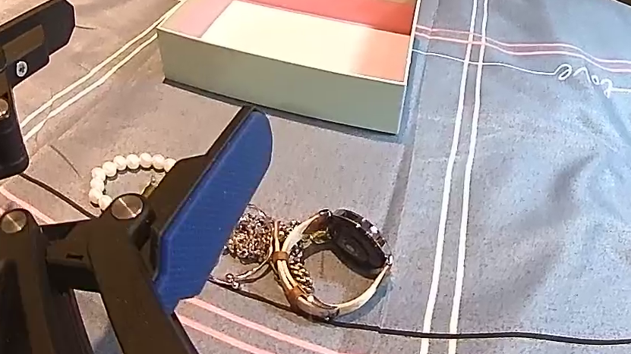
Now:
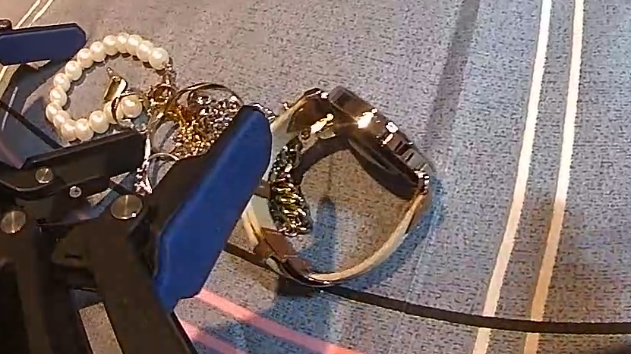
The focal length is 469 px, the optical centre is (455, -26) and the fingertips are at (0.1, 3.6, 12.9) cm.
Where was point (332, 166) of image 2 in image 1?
[323, 258]
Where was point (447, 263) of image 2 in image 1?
[398, 309]
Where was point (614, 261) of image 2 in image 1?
[492, 307]
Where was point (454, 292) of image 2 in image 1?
[404, 322]
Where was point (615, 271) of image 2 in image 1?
[493, 311]
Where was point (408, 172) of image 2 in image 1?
[379, 255]
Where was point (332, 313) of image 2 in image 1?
[332, 334]
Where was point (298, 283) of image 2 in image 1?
[309, 318]
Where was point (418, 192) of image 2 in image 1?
[383, 268]
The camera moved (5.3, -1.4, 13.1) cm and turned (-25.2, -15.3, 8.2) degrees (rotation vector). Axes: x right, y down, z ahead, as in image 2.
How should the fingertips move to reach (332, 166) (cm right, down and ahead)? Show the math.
Match in image 1: (323, 258)
Lens distortion: large, but it has little effect on this depth
With the camera's turn undone = (323, 258) rotated by (25.2, 15.3, -8.2) degrees = (483, 24)
Shift in x = 483 - 332 = 151 px
Pixels from centre = 483 - 455 = 28 px
Depth = (focal length * move right - pixels from centre * move ahead) / shift = (469 * 5.3 - 28 * 13.1) / 151 = (2485.7 - 366.8) / 151 = 2118.9 / 151 = 14.0 cm
Right of the camera ~ -4.0 cm
Down from the camera ~ 6.3 cm
From the fingertips = (right, down, depth) - fingertips = (-4.0, 6.3, 14.0) - (0.1, 3.6, 12.9) = (-4.1, 2.7, 1.1) cm
Between the fingers? no
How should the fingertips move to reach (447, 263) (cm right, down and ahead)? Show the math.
Match in image 1: (398, 309)
Lens distortion: too large to triangulate
Depth by eye ~ 12.1 cm
Right of the camera ~ -0.2 cm
Down from the camera ~ 8.7 cm
From the fingertips = (right, down, depth) - fingertips = (-0.2, 8.7, 12.1) - (0.1, 3.6, 12.9) = (-0.3, 5.1, -0.8) cm
Between the fingers? no
